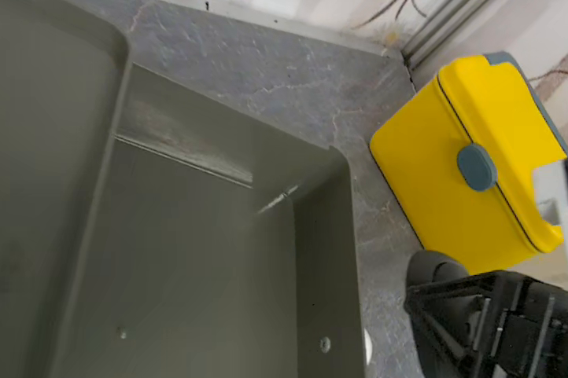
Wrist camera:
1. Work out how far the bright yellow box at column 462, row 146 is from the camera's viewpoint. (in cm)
56.2 centimetres.
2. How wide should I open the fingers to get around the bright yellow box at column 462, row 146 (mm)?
200 millimetres.
